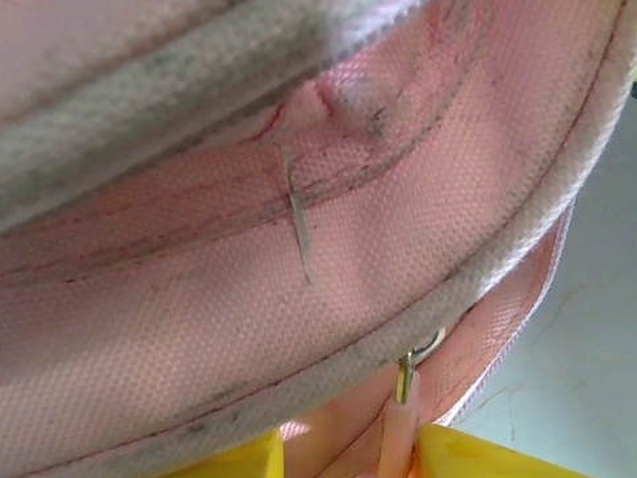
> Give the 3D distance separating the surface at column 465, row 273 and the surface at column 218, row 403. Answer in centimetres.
3.6 centimetres
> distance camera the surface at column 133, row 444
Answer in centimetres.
6.3 centimetres
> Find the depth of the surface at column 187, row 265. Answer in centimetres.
7.0 centimetres
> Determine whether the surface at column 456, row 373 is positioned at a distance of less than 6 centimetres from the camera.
no
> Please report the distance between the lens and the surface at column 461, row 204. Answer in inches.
2.7 inches
